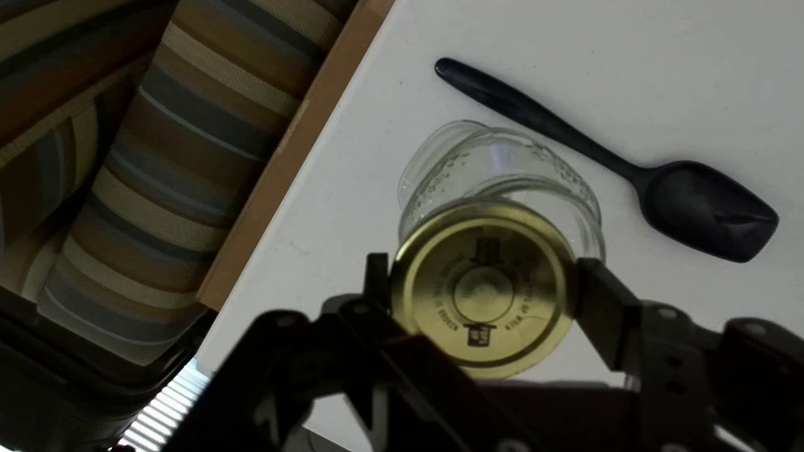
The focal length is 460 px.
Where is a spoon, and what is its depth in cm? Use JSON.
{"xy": [656, 184], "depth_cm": 31.9}
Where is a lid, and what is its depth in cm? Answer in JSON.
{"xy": [483, 294], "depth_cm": 15.4}
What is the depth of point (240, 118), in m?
0.363
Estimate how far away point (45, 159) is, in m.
0.353
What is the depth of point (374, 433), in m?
0.107
